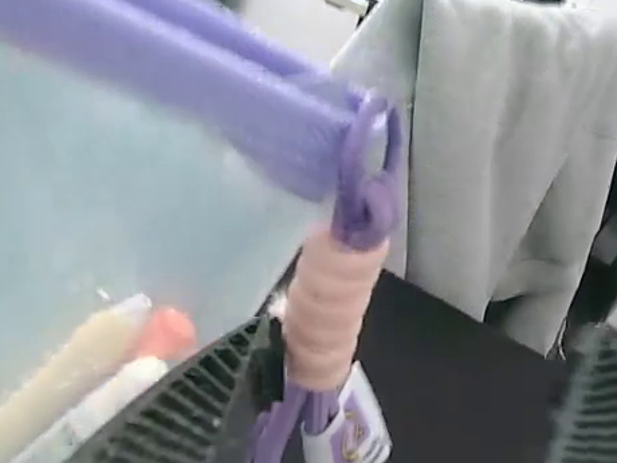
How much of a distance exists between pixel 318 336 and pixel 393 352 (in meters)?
0.357

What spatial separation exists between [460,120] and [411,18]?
107mm

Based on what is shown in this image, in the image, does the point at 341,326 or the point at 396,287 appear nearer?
the point at 341,326

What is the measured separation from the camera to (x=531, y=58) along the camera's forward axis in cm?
59.0

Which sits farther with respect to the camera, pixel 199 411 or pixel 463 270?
pixel 463 270

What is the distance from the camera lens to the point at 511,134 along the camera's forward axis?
2.083ft

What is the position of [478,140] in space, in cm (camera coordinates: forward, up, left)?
(60.1, 9.1, -16.9)

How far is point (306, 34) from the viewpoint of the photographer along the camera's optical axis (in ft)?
8.111

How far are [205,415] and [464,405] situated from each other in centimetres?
37.2

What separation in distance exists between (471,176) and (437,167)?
4.0cm

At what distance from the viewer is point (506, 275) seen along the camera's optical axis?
80.8cm

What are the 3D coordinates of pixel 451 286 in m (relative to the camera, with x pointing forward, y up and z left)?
(0.661, -0.060, -0.156)

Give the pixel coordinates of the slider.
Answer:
[364, 177]

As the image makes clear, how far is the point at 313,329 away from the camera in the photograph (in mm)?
119

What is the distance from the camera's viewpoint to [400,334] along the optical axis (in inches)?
19.02

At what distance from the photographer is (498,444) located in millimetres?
409

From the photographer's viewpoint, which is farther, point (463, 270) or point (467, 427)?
point (463, 270)

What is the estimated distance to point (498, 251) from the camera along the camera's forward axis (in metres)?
0.723
